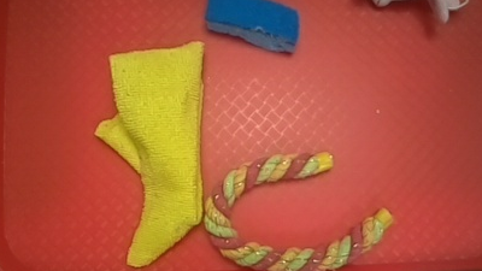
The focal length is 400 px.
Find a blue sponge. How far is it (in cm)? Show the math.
Position in the image: (253, 17)
Endpoints: (207, 4), (299, 35)
Span in pixels = √((299 − 207)² + (35 − 4)²) = 97 px
Real span ≈ 6.9 cm
Distance from the camera = focal length × real span / span in pixels = 400 × 6.9 / 97 = 28.5 cm
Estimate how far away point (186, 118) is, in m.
0.260
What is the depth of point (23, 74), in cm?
29.1
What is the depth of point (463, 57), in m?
0.301
